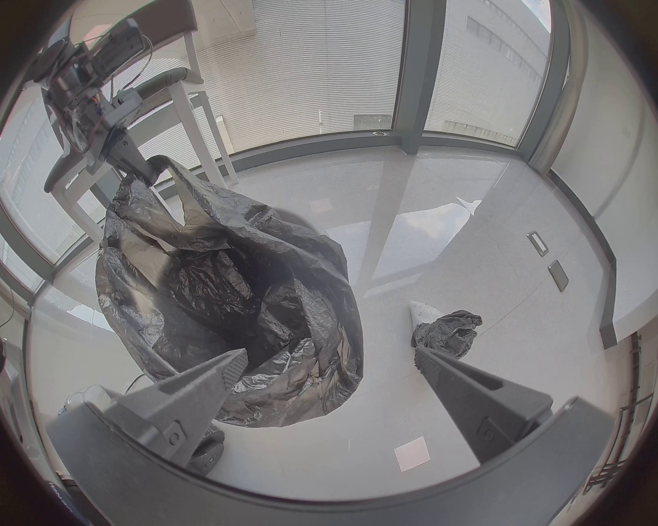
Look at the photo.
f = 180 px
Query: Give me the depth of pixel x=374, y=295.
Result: About 0.409 m
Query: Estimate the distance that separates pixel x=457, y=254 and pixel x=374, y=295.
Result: About 0.296 m
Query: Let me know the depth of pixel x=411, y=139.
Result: About 0.698 m
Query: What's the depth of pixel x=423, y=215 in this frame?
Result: About 0.535 m
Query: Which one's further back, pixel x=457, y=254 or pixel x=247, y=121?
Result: Pixel x=247, y=121
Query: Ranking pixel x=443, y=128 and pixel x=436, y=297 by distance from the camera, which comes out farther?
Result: Pixel x=443, y=128
